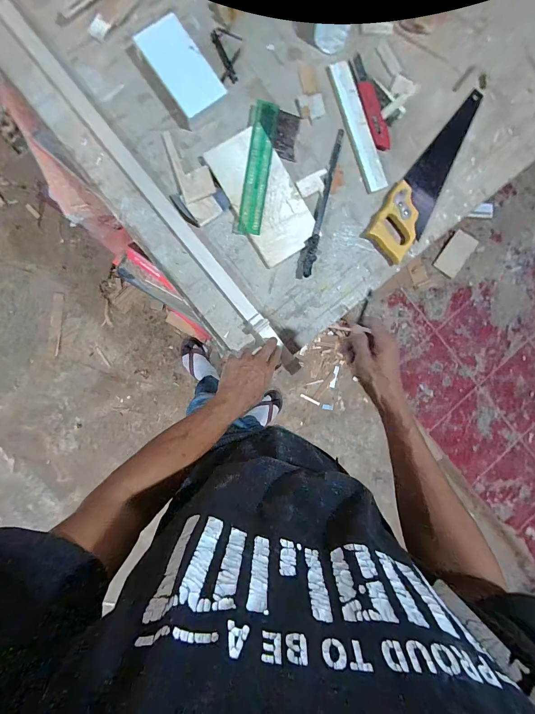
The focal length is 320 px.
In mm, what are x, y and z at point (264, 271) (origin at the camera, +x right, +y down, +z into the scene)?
(-6, -178, 668)

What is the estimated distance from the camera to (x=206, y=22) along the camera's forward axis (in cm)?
62.8

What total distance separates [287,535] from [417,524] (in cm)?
21.1

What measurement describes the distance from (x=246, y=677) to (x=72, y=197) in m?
0.855

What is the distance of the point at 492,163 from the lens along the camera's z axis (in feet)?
2.371

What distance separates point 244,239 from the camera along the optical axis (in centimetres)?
65.7

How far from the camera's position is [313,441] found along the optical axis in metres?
1.417

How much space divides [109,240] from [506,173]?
0.972m

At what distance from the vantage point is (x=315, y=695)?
15.9cm

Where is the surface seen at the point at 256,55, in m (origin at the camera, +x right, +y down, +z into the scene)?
(-0.022, -0.604, 0.642)

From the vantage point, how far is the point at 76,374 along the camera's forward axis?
1322 millimetres

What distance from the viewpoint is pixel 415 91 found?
0.674 m

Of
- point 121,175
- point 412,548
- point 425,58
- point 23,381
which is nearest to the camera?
point 412,548

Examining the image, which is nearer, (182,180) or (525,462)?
(182,180)

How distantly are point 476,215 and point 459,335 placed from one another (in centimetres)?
52.0

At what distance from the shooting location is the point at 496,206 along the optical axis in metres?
1.385

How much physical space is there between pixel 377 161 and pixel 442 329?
2.906ft

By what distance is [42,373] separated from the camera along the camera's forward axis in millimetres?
1301

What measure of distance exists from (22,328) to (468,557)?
157.6 centimetres

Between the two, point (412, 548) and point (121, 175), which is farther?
point (121, 175)

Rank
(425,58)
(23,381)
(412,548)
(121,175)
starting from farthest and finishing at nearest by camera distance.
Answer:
(23,381)
(425,58)
(121,175)
(412,548)

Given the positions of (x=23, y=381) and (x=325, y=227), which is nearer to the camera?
(x=325, y=227)

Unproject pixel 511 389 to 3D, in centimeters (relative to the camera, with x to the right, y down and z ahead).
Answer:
(105.9, 14.2, 139.2)
